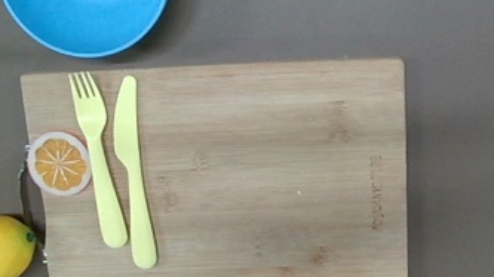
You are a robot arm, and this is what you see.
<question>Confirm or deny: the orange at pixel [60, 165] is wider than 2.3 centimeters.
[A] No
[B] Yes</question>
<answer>[B] Yes</answer>
